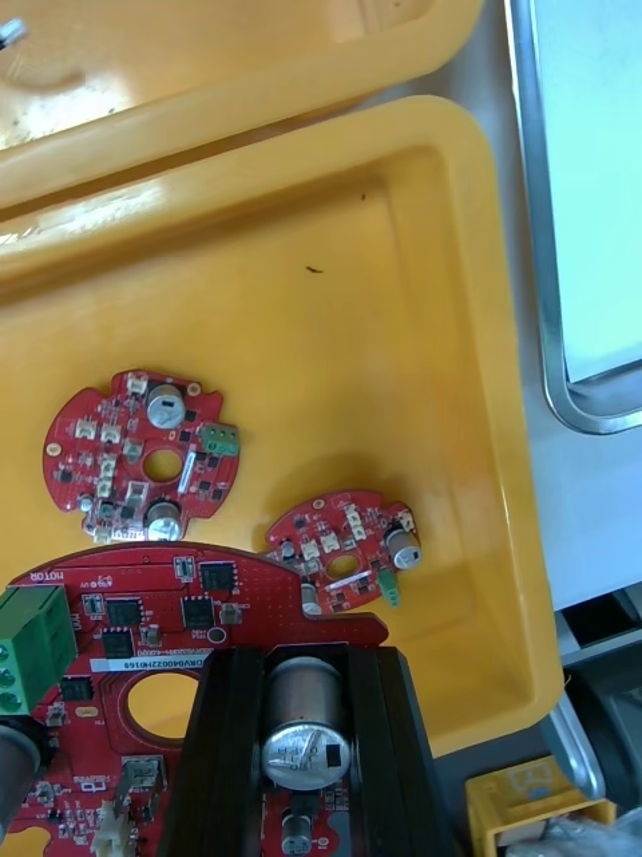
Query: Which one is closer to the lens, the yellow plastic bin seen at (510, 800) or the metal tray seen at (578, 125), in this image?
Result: the metal tray
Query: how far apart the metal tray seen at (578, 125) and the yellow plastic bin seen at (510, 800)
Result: approximately 74.2 inches
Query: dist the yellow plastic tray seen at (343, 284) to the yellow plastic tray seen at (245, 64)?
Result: approximately 3.9 inches
